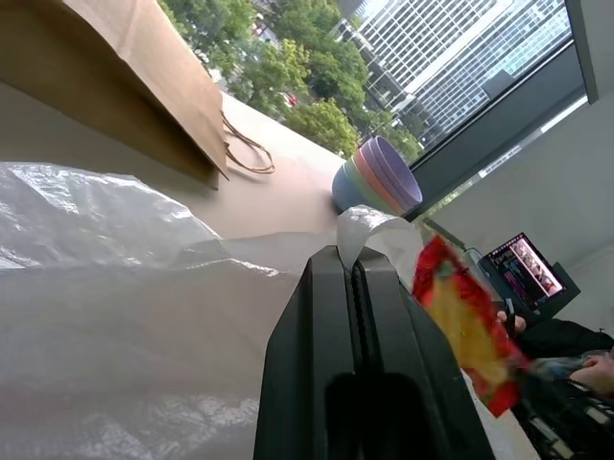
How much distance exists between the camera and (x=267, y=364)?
2.54 inches

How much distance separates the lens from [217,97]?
0.423 metres

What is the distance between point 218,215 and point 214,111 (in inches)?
4.66

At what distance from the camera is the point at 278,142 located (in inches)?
24.24

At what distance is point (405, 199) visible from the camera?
575 millimetres

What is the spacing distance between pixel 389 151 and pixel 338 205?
129mm

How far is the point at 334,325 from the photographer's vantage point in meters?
0.067

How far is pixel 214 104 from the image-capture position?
39.8 cm

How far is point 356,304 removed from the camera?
7.4 centimetres

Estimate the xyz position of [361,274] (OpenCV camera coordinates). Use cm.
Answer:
(1.1, 0.9, 8.0)

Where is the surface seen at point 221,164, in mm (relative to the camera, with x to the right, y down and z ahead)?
(-81, -63, 354)

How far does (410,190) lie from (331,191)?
127mm

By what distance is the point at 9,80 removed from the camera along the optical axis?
23.7cm

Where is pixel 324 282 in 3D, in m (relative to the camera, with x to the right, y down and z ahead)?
(0.003, 0.010, 0.076)

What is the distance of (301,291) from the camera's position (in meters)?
0.078

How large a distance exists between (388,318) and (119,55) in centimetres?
24.6

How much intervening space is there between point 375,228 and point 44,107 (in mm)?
274
